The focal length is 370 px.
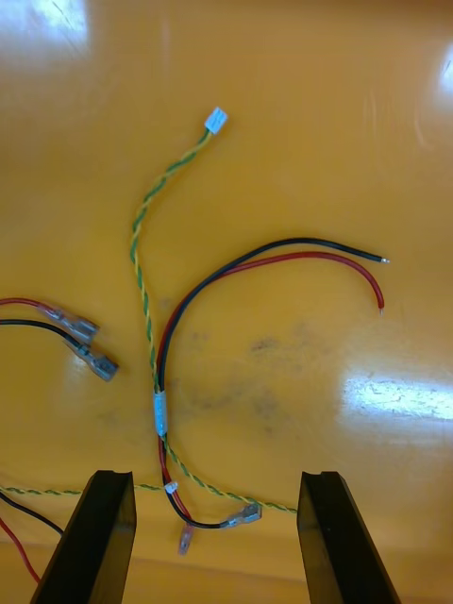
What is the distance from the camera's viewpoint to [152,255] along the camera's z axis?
12.1cm

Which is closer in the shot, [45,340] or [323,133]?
[323,133]

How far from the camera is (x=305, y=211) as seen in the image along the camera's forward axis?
0.369ft

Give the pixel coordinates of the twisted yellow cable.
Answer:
(136, 246)

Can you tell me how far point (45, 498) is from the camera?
18.3 cm

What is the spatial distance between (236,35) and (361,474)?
0.171 m

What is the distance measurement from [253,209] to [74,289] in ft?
0.218

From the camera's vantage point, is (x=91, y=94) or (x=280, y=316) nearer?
(x=91, y=94)

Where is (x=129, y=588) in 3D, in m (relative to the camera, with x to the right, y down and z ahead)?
(-0.047, 0.151, 0.194)

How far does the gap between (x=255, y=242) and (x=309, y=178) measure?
24mm

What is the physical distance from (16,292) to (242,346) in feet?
0.269

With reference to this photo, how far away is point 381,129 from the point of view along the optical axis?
0.332 ft

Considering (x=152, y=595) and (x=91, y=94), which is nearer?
(x=91, y=94)

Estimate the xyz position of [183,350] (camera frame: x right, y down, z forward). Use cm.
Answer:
(-1.3, 1.8, 13.7)

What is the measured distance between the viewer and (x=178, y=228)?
11.7 centimetres

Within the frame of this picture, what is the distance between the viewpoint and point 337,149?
0.104 m

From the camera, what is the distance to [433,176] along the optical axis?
10.6 cm

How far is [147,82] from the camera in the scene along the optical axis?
99 mm
